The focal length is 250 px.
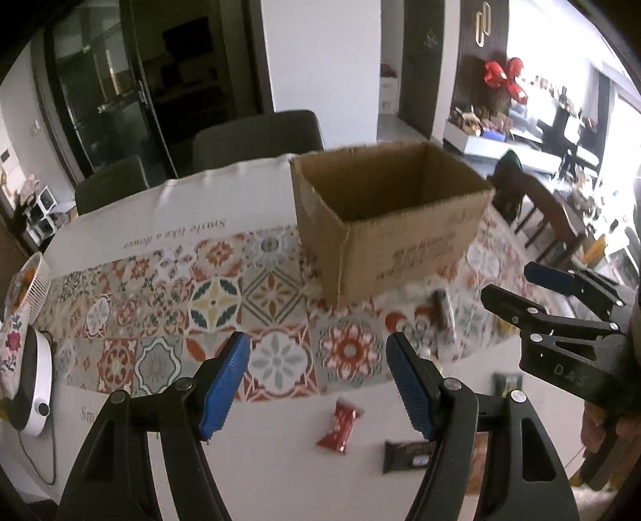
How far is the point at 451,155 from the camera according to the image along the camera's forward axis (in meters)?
0.296

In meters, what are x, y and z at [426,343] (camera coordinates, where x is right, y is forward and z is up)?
(0.140, 0.286, -0.091)

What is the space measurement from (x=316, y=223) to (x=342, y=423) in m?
0.215

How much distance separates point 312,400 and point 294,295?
0.144 m

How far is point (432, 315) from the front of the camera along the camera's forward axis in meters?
0.309

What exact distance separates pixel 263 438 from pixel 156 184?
1742 mm

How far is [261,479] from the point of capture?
0.194 meters

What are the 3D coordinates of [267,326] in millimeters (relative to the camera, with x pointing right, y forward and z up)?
(-66, 314, -71)

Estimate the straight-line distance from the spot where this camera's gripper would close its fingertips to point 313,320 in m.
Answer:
0.187

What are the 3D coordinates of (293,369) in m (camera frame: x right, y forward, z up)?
(-0.028, 0.277, -0.116)

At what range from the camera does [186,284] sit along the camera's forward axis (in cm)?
36.1

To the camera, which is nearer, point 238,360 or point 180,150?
point 238,360

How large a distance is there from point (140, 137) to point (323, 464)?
176.8 cm

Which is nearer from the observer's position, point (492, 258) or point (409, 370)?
point (409, 370)

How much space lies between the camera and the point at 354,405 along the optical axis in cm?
24.7

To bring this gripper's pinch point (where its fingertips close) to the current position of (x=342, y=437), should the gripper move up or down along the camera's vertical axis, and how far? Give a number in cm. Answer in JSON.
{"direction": "down", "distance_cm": 13.5}

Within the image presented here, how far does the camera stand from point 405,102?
8.468 feet

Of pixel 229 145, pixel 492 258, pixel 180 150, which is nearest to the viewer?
pixel 492 258

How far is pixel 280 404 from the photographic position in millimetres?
251

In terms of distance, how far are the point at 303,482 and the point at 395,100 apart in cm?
381.9

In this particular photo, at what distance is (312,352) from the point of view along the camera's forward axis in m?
0.290

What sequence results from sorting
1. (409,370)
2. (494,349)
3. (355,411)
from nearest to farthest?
(409,370), (355,411), (494,349)

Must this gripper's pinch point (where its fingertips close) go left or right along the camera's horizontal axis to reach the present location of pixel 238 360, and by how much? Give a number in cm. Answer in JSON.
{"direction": "left", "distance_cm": 3.5}

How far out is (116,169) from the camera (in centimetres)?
53.8

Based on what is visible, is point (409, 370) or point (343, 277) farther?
point (343, 277)

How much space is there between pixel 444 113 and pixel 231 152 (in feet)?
7.953

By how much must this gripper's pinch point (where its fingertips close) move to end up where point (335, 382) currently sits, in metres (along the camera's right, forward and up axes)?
(0.021, 0.135, -0.092)
